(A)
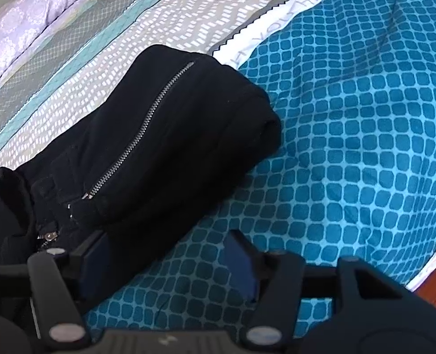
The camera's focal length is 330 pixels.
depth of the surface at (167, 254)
~0.224 metres
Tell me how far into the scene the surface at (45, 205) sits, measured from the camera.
~0.288 metres
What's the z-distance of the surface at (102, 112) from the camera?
~0.308 metres
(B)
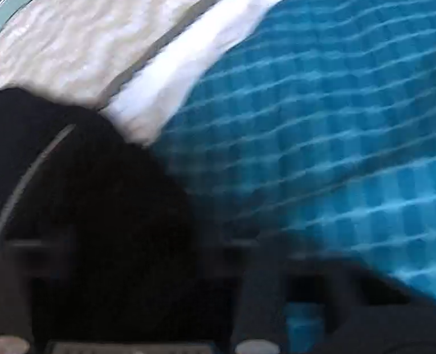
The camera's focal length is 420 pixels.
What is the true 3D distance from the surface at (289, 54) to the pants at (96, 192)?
~0.111 metres
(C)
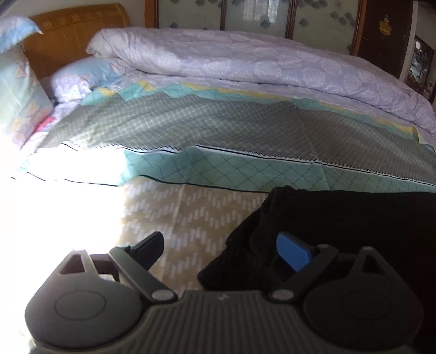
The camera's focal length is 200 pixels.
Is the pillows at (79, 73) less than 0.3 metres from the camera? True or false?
false
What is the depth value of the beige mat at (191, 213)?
~0.251 metres
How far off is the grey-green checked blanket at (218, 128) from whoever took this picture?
~0.381 metres
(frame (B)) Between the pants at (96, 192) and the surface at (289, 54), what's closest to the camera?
the pants at (96, 192)
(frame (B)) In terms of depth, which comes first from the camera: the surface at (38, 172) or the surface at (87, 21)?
the surface at (38, 172)
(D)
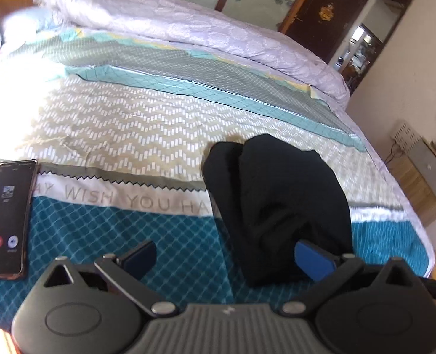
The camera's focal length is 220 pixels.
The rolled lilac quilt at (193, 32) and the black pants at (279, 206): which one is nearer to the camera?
the black pants
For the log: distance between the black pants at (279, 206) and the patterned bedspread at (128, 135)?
~0.251 metres
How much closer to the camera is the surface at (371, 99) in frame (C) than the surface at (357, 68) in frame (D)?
1.935 metres
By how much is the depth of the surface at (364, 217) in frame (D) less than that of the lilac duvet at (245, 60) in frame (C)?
0.234 metres
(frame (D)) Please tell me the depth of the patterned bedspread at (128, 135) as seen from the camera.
~0.328 metres
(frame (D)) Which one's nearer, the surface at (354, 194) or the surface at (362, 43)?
the surface at (354, 194)
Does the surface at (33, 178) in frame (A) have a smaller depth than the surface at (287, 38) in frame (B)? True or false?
false
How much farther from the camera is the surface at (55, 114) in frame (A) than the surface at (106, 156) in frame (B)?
0.308 metres
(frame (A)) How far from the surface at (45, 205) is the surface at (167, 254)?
~0.147 metres
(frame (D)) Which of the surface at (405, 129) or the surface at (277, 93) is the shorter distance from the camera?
the surface at (277, 93)
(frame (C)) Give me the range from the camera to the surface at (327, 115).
~0.484 metres
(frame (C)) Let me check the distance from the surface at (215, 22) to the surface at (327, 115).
~1.693 metres
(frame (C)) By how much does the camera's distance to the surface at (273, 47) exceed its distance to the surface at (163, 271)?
~0.518 metres
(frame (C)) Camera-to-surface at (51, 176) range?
~0.273 metres
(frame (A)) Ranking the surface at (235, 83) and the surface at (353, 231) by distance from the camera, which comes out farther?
the surface at (235, 83)
